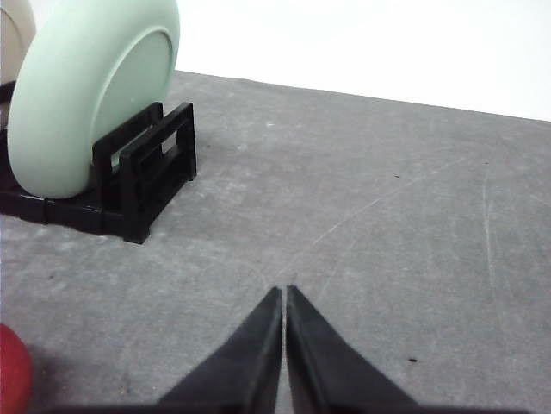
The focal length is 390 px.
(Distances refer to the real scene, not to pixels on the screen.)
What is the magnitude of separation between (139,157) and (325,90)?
1.596 ft

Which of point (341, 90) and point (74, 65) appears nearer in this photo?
point (74, 65)

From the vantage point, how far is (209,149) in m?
0.467

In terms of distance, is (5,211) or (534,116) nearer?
(5,211)

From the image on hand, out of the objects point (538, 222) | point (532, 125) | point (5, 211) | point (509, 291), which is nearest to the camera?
point (509, 291)

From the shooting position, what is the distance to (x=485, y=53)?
2.041 ft

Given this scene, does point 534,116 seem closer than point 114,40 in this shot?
No

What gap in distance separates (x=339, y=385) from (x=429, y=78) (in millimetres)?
678

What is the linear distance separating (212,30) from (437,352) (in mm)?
624

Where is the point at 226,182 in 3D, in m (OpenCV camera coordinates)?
(-0.059, -0.024, 0.408)

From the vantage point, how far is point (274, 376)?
0.095m

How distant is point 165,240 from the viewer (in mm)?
320

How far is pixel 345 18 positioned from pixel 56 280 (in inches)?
22.29

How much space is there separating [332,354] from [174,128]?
0.296 meters

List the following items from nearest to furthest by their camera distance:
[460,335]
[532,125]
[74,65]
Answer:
[74,65], [460,335], [532,125]

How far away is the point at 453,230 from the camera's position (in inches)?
14.43

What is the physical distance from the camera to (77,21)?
22.4 centimetres

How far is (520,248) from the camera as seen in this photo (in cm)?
35.1

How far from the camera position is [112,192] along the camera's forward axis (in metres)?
0.313

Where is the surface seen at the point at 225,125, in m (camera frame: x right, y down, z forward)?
(-0.078, -0.110, 0.533)

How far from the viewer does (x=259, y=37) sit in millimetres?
671

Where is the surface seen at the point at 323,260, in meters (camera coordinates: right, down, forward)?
(0.033, 0.045, 0.316)

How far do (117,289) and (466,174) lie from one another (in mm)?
398
